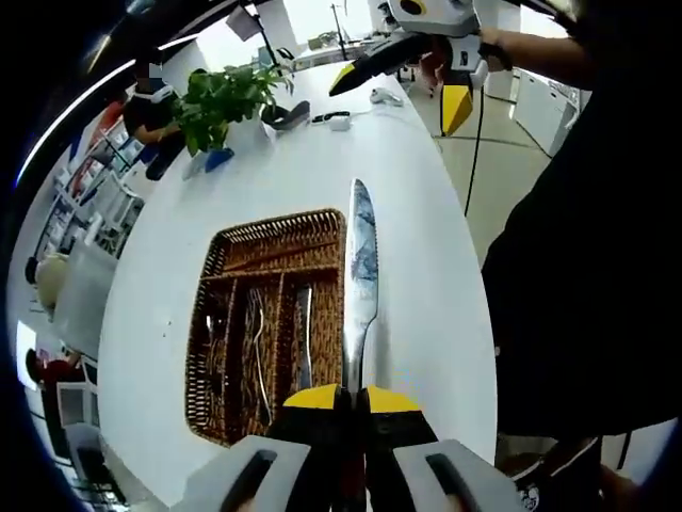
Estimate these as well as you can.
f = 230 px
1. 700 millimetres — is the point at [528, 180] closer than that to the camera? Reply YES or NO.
NO
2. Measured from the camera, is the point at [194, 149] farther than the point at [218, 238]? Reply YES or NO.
YES
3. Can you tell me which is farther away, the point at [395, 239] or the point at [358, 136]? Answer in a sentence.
The point at [358, 136] is further.
